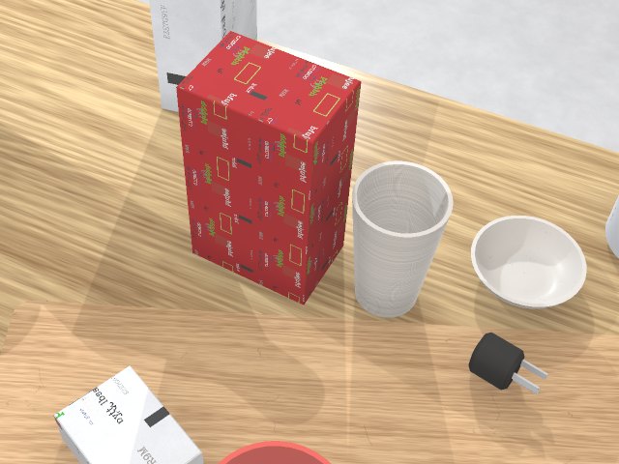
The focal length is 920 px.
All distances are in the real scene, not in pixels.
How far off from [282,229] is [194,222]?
0.081 meters

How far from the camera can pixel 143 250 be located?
695 millimetres

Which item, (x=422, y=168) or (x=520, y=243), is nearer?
(x=422, y=168)

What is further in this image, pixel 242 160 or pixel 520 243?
pixel 520 243

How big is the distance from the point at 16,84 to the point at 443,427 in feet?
1.555

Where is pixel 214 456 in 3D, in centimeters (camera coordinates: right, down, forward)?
(-6.1, 14.5, 59.1)

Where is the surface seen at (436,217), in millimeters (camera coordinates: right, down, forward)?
(86, -10, 623)

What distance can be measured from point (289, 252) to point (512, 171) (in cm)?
23.4

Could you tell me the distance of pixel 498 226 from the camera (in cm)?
69.8

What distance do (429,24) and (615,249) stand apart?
1353mm

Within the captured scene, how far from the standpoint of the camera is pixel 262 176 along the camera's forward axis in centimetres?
58.5

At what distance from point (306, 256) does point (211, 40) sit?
0.677 ft

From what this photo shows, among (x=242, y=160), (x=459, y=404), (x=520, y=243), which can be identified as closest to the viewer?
(x=242, y=160)

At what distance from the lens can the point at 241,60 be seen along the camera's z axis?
1.909 ft

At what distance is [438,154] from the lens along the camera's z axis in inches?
30.36

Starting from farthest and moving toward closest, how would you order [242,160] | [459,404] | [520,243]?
1. [520,243]
2. [459,404]
3. [242,160]

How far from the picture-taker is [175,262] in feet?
2.261

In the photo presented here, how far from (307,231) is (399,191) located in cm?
7.7

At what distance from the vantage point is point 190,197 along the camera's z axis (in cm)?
64.3

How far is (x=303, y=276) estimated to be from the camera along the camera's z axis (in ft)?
2.108

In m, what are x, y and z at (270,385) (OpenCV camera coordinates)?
(-0.027, 0.105, 0.626)

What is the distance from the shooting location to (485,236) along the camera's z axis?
2.273ft

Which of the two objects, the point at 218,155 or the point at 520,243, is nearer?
the point at 218,155
